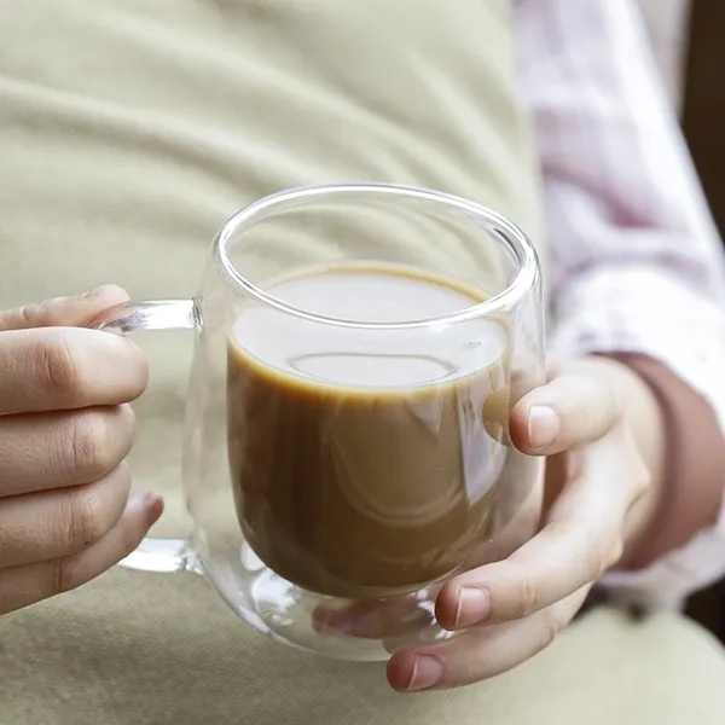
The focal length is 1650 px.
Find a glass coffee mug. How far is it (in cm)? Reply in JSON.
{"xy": [353, 412], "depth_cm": 35.7}
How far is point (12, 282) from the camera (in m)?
0.449
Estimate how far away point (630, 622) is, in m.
0.499
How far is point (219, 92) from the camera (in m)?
0.498
